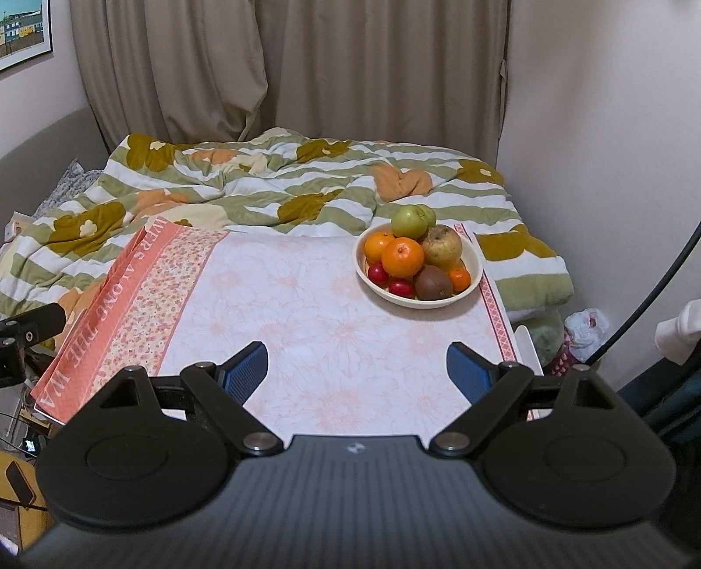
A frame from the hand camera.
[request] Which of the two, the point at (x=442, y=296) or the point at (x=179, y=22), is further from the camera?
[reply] point at (x=179, y=22)
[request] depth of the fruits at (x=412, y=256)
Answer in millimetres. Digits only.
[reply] 438
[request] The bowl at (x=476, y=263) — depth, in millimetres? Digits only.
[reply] 493
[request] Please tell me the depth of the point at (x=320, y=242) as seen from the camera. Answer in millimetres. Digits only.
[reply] 576
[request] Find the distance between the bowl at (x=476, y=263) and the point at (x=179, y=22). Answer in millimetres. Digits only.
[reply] 1571
